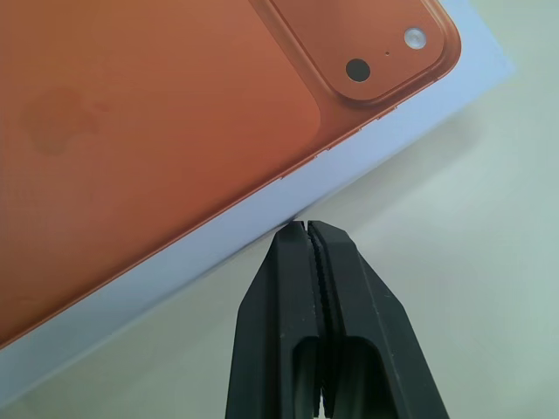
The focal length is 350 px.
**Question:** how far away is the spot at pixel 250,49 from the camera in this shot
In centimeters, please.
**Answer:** 10.0 cm

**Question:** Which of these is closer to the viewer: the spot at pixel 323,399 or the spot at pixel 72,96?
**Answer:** The spot at pixel 323,399

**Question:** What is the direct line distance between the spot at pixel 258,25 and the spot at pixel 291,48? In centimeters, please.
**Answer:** 1.2 cm

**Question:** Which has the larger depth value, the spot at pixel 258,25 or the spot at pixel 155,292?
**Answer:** The spot at pixel 258,25

